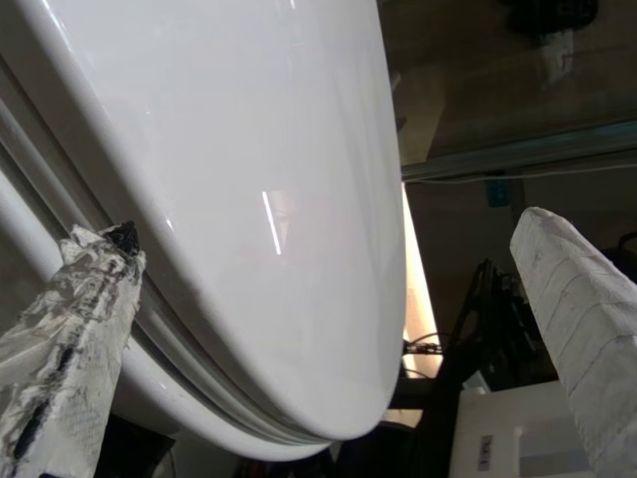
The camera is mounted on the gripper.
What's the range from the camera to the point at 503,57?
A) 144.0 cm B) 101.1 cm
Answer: A) 144.0 cm
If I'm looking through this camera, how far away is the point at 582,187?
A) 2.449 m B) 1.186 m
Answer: B) 1.186 m
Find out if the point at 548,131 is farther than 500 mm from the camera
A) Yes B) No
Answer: A) Yes
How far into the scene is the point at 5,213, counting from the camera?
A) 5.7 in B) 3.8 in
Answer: A) 5.7 in
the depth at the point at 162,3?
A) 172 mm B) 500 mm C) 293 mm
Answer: A) 172 mm
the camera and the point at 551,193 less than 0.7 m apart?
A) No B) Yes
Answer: A) No
